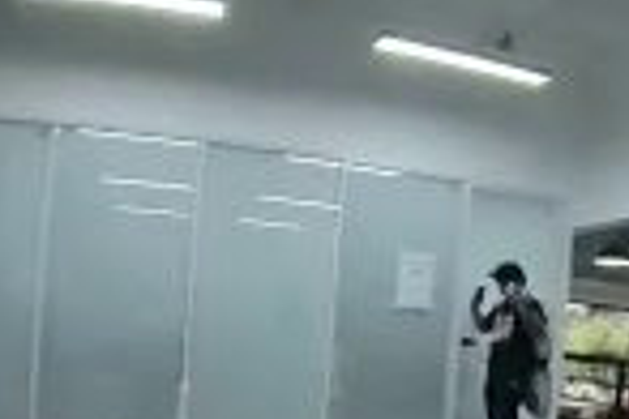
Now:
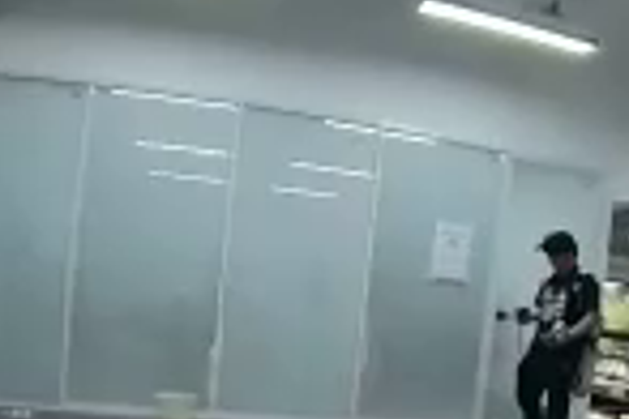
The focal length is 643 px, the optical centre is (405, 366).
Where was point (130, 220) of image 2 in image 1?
[96, 258]
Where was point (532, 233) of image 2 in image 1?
[487, 262]
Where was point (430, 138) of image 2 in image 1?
[390, 170]
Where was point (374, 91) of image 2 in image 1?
[335, 126]
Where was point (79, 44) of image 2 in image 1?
[43, 85]
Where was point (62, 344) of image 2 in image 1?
[30, 382]
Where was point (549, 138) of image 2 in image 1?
[508, 167]
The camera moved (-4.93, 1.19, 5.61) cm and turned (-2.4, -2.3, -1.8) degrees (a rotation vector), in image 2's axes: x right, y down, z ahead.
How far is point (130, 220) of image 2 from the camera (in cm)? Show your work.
Match in image 1: (96, 258)
Lens distortion: too large to triangulate
Estimated depth ~ 423.4 cm
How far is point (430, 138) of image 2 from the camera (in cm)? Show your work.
Match in image 1: (390, 170)
Lens distortion: too large to triangulate
Estimated depth ~ 481.5 cm
